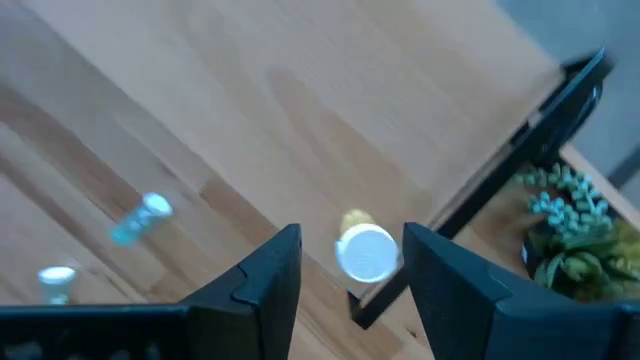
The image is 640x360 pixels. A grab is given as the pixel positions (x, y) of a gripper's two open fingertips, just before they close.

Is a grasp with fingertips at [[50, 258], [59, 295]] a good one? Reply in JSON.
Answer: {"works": true}

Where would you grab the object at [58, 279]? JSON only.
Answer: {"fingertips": [[54, 290], [58, 261]]}

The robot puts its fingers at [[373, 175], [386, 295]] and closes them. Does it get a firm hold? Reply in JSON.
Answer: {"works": true}

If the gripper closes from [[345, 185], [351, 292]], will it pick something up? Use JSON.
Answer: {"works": true}

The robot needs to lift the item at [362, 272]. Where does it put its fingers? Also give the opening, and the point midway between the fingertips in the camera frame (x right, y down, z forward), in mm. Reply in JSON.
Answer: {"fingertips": [[319, 257], [400, 218]], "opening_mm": 49, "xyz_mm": [18, 32, 178]}

